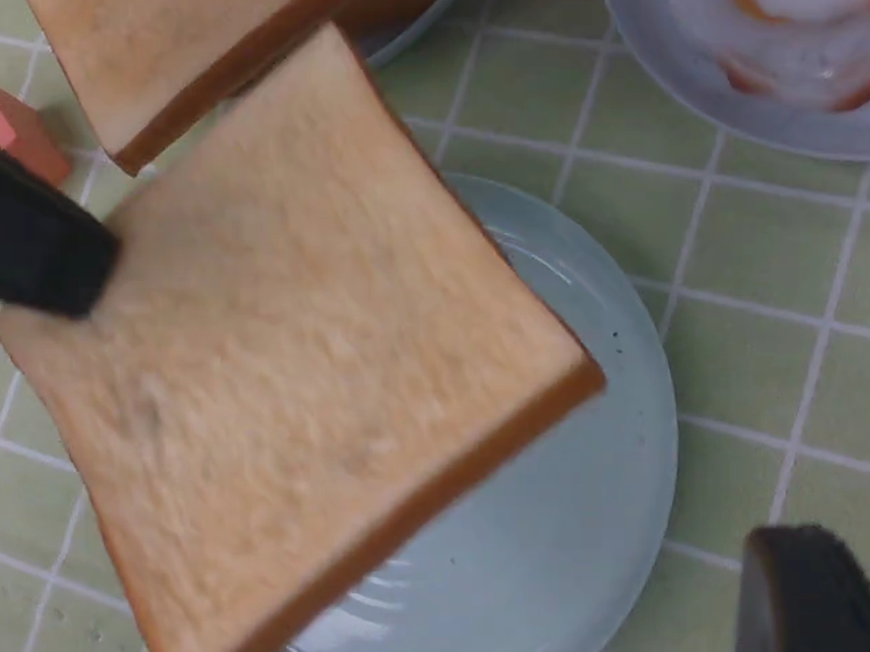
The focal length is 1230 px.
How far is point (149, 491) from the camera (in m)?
0.295
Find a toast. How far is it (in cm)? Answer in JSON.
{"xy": [318, 362], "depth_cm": 29.0}
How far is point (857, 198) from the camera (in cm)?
38.8
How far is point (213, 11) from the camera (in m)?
0.432
